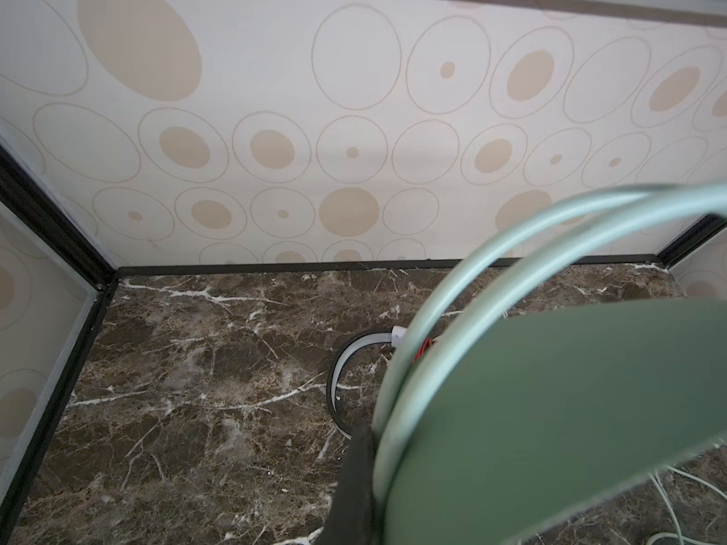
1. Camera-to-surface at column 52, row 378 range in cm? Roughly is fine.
48 cm.
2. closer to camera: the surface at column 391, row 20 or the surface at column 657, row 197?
The surface at column 657, row 197.
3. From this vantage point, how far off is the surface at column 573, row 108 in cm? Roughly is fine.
42 cm.
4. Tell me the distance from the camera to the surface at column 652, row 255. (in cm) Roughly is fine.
69 cm.
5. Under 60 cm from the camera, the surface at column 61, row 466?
Yes.
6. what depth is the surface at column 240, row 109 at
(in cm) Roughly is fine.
39 cm.
